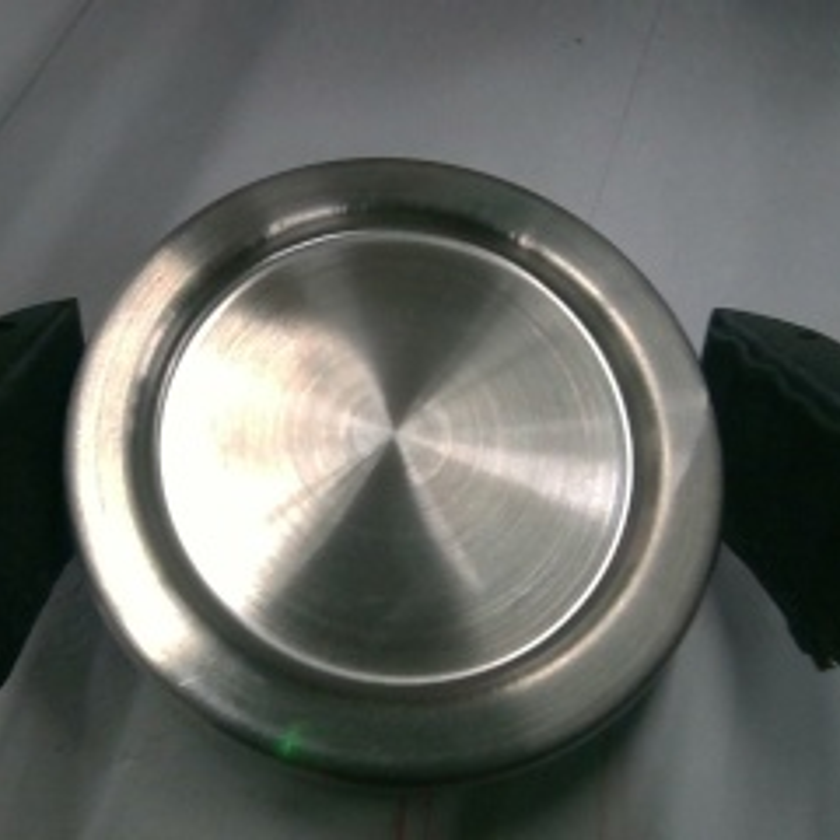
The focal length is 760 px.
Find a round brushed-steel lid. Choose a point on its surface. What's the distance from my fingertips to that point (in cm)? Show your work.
Where the fingertips would meet: at (376, 387), depth ≈ 10.8 cm
Round brushed-steel lid: at (397, 449), depth ≈ 7.8 cm
Forward = object depth - fingertip depth = 7.8 - 10.8 = -3.0 cm
Right of the fingertips ≈ 0.1 cm
Down from the fingertips ≈ 0.8 cm
Straight-line distance = √(forward² + right² + down²) = √((-3.0)² + 0.1² + 0.8²) = 3.1 cm
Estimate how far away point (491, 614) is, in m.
0.073
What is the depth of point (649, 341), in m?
0.081
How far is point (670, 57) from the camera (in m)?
0.131
